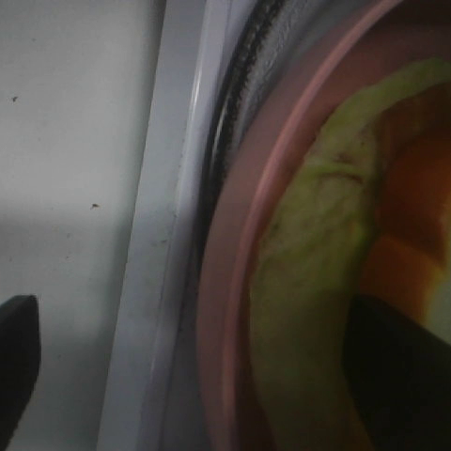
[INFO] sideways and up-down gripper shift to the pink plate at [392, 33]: 5.9 centimeters to the right and 7.0 centimeters up.
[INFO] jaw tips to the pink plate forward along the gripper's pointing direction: 4.5 centimeters.
